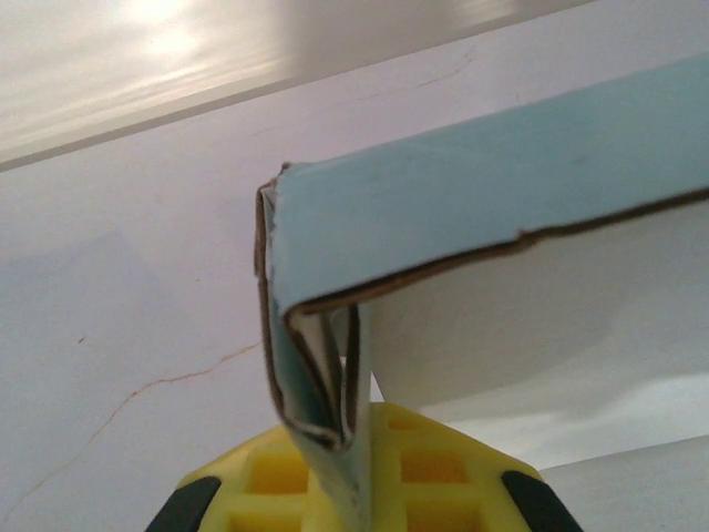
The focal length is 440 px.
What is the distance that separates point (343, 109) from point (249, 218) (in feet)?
0.442

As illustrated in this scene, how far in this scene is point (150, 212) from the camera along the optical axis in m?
0.311

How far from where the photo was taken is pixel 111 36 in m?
0.386

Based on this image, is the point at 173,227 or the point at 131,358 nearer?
the point at 131,358

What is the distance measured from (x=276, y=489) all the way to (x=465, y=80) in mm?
341

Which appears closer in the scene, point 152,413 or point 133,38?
point 152,413

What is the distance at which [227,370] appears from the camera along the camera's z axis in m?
0.200

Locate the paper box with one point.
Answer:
[487,195]

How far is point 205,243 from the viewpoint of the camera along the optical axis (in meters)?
0.271

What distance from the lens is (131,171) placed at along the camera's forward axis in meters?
0.363

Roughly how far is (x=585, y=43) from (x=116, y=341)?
387 mm

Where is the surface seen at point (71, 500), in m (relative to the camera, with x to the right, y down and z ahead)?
(-0.114, 0.095, 0.173)

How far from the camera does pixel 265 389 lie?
0.618ft

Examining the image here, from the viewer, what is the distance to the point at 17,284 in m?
0.288

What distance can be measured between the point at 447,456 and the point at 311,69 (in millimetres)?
427

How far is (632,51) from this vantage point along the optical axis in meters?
0.312

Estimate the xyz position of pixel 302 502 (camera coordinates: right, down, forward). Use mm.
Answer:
(-7, 32, 58)

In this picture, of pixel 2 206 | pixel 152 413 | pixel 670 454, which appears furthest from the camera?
pixel 2 206
